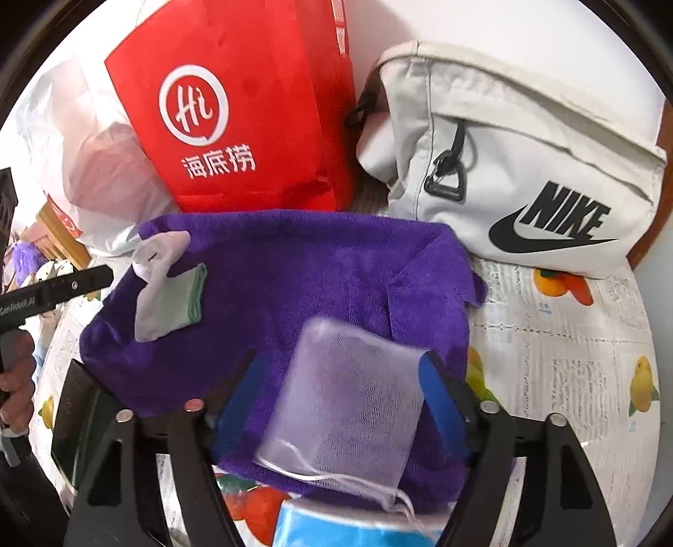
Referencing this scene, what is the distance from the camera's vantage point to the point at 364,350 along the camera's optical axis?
16.7 cm

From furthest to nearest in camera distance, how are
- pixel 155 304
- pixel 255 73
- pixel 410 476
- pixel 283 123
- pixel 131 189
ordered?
pixel 131 189 > pixel 155 304 > pixel 283 123 > pixel 255 73 > pixel 410 476

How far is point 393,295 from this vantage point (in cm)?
19.4

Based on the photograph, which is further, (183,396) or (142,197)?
(142,197)

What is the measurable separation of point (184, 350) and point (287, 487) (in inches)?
5.76

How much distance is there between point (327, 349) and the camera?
17.6 centimetres

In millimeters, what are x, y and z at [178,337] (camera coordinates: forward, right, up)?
(202, -152, -48)

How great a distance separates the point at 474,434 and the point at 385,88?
0.21 m

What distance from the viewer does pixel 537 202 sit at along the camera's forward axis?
0.15m

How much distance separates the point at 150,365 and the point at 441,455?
0.25m

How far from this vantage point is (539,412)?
0.443 ft

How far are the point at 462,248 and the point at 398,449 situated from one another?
0.490 ft

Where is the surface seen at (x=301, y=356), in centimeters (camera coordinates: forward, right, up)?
(18.2, -2.9, -5.1)

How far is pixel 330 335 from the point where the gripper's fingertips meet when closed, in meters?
0.05

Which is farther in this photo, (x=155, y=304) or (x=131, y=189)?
(x=131, y=189)

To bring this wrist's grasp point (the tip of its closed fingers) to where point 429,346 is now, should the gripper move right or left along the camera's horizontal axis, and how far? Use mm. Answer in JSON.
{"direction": "right", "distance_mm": 54}

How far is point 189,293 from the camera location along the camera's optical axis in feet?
0.70

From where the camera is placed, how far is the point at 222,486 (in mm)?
131

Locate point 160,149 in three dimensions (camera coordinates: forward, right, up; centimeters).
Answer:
(20.2, -19.9, 15.0)

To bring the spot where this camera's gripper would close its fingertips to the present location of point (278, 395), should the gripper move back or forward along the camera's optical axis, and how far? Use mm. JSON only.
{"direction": "forward", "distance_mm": 38}

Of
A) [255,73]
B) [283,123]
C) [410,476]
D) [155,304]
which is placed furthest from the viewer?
[155,304]

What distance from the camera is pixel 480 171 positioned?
0.16 m

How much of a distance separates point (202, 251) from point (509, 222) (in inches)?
11.82

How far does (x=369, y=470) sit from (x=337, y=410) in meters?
0.04

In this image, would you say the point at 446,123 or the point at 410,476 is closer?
the point at 410,476

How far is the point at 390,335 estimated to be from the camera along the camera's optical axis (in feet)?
0.60

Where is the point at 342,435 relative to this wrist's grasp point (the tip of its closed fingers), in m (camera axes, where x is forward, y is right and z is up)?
(0.007, -0.001, -0.053)
